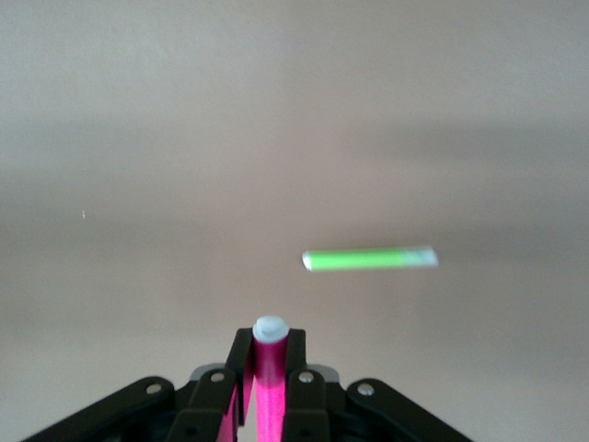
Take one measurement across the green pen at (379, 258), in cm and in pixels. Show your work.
True size ≈ 13.9 cm
Opposite edges: (303, 261), (436, 256)
Size in the image = √((436 − 303)² + (261 − 256)²) = 133 px
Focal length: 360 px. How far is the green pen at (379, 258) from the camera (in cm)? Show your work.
Depth = focal length × true size / size in the image = 360 × 13.9 / 133 = 37.6 cm
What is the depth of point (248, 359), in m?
0.138
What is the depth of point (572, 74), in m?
0.300
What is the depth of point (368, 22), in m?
0.299
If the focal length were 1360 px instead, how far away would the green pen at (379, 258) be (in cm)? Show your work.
Depth = focal length × true size / size in the image = 1360 × 13.9 / 133 = 142.1 cm
